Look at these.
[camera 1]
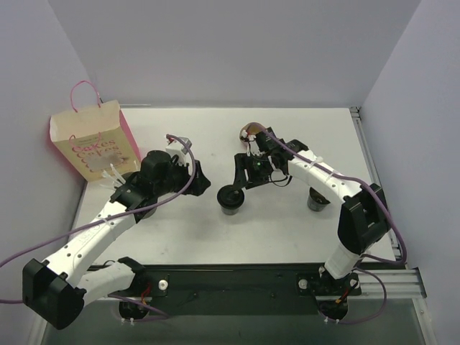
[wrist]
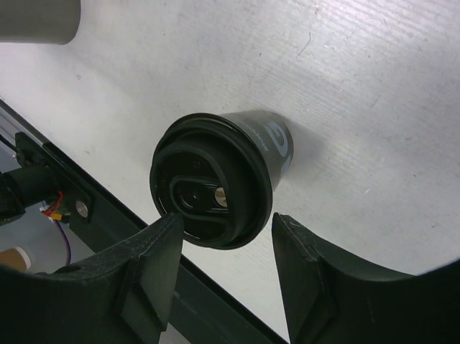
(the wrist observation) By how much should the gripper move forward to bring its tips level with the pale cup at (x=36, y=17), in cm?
23.1
